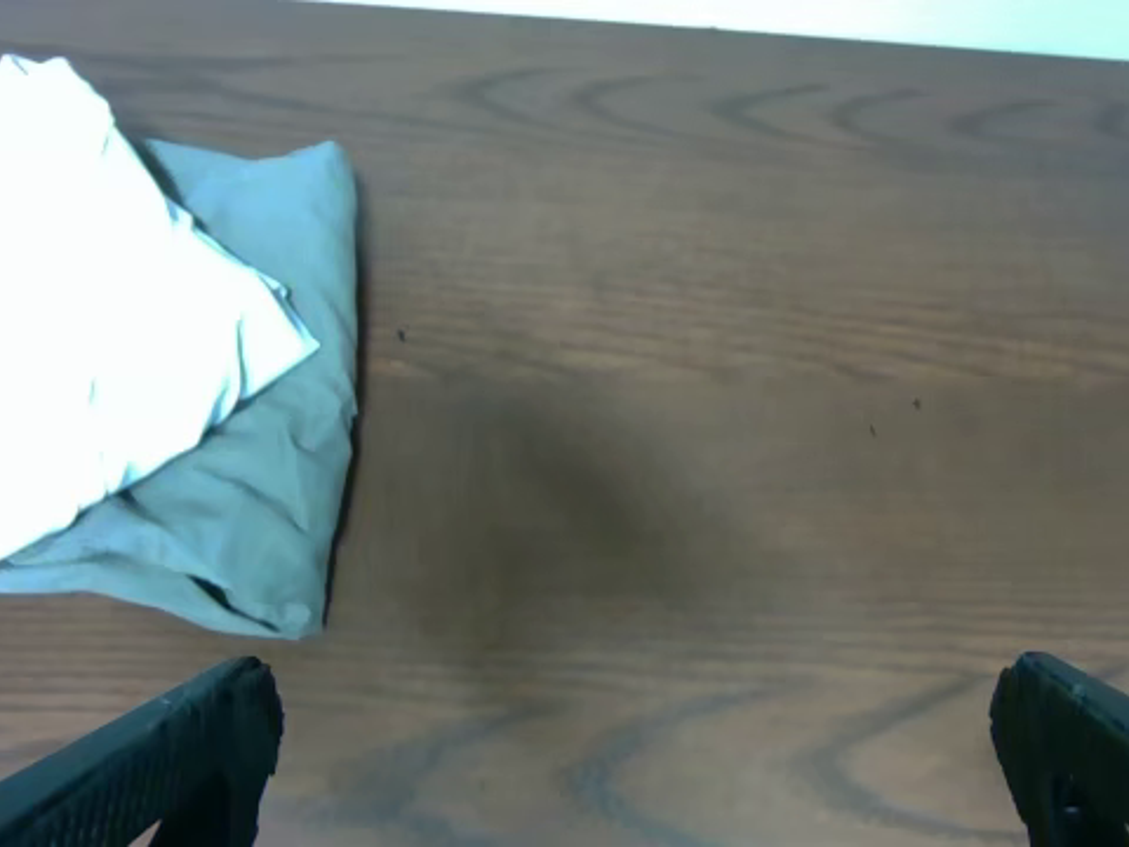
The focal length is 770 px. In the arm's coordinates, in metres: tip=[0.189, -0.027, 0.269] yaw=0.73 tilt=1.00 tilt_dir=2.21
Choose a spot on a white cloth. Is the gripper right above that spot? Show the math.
White cloth: pixel (83, 330)
Spot straight below the gripper: (548, 822)
Gap right in the picture ≈ -0.219 m
Gap up in the picture ≈ 0.183 m
Picture right, in the arm's axes = (cos(yaw), sin(yaw)) = (cos(0.73), sin(0.73)) = (0.745, 0.667)
Picture up, in the arm's axes = (-sin(yaw), cos(yaw)) = (-0.667, 0.745)
Move = gap right × picture right + gap up × picture up = -0.219 × (0.745, 0.667) + 0.183 × (-0.667, 0.745) = (-0.285, -0.010) m
Target = tip + move = (0.189, -0.027) + (-0.285, -0.010) = (-0.096, -0.037) m
Distance to move = √((-0.285)² + (-0.010)²) = 0.285 m
Lined up (within 0.02 m)? 0.285 ≥ 0.02, so no
